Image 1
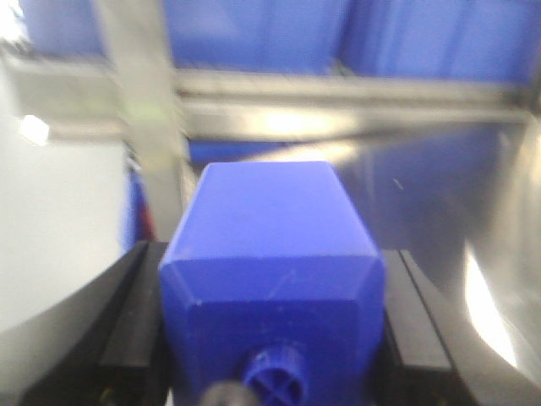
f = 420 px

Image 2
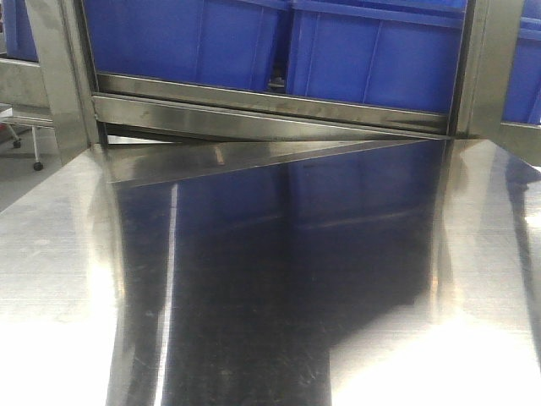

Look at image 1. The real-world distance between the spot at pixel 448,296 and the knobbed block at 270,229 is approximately 33.2 cm.
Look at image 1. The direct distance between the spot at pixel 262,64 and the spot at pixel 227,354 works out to 60.3 cm.
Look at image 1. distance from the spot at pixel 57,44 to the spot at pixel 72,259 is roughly 99.1 cm
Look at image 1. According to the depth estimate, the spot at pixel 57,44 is 51.5 cm from the camera.
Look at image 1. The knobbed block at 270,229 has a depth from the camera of 8.6 cm.
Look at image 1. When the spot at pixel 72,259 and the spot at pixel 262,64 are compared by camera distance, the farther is the spot at pixel 72,259.
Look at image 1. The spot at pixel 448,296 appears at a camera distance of 36.3 cm.
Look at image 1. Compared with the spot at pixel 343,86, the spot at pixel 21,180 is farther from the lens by 105.3 cm.
